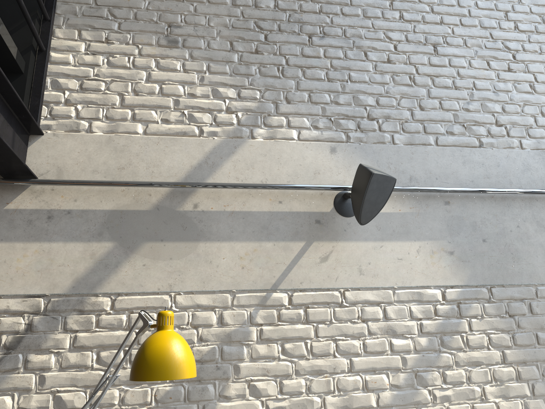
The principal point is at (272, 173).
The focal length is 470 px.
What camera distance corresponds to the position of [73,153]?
2305mm

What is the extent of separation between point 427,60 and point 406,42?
167 mm

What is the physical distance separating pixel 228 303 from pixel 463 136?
1663 millimetres

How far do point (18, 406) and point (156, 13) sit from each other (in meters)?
2.03

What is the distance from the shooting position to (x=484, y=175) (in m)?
2.69

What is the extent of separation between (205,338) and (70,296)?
631 mm

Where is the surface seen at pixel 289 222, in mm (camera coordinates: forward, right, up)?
(2388, 88, -248)

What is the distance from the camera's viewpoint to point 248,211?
237cm

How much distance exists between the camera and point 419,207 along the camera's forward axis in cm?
255

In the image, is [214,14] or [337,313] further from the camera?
[214,14]

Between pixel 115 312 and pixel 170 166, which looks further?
pixel 170 166

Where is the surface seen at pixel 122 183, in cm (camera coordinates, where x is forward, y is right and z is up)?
(224, -72, -5)

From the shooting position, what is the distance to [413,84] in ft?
9.25

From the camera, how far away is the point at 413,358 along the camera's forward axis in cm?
228

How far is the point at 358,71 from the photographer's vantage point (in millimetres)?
2781

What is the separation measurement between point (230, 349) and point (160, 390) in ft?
1.10

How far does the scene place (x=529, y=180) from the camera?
2735 millimetres

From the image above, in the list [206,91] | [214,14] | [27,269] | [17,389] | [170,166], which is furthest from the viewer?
[214,14]

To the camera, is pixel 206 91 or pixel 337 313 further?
pixel 206 91

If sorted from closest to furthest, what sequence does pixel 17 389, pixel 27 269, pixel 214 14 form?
1. pixel 17 389
2. pixel 27 269
3. pixel 214 14

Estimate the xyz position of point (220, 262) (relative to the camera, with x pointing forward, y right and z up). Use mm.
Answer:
(2259, -249, -426)

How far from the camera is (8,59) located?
7.08 feet

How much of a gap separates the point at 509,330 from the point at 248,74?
6.32ft
